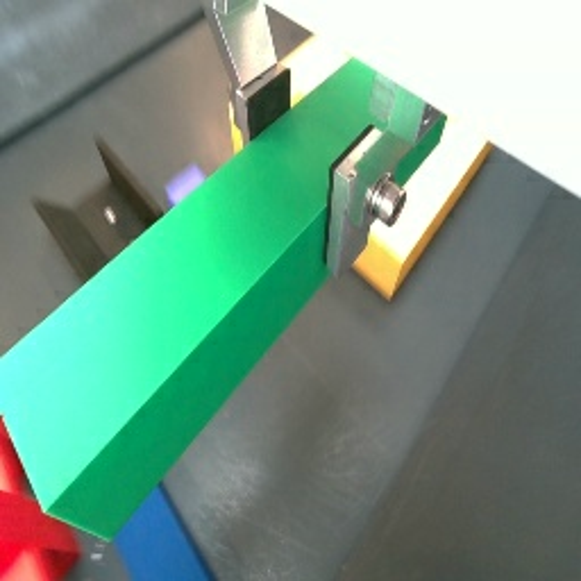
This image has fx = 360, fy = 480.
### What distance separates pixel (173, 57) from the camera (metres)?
0.534 m

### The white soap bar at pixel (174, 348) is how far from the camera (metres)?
White soap bar not found

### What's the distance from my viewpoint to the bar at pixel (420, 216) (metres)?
0.332 m

